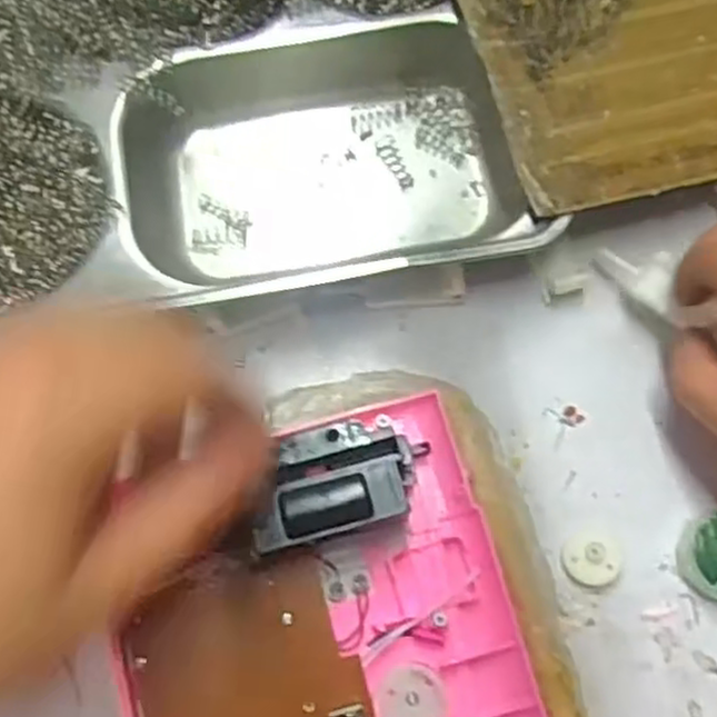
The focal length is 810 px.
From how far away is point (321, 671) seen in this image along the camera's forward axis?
0.895ft

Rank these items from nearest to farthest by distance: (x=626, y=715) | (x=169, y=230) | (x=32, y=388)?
(x=32, y=388), (x=626, y=715), (x=169, y=230)

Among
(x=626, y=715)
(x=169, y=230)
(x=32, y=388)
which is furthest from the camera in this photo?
(x=169, y=230)

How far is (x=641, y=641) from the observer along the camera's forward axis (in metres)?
0.309

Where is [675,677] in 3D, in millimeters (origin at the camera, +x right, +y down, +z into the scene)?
(119, 120, 306)

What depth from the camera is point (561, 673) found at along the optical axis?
0.880 feet

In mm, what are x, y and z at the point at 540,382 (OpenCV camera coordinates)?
(75, 10, 335)

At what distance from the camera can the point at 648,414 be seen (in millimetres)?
330

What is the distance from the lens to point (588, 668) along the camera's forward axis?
308 mm

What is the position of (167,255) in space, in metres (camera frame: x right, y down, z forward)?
(-0.079, -0.043, 0.332)

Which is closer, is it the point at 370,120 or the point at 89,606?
the point at 89,606

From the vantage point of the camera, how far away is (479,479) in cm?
28.7

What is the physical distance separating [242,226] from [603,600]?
209 mm

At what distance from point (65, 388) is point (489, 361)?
0.205 meters

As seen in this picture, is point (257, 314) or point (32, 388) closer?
point (32, 388)

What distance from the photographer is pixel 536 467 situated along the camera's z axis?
1.067ft

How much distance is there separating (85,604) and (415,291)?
0.194 m

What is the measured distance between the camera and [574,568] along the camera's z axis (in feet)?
1.032

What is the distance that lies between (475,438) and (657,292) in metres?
0.096

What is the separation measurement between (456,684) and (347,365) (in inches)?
5.12

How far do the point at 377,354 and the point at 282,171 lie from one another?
3.50 inches

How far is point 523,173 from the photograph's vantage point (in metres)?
0.304

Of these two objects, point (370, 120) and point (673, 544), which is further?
point (370, 120)
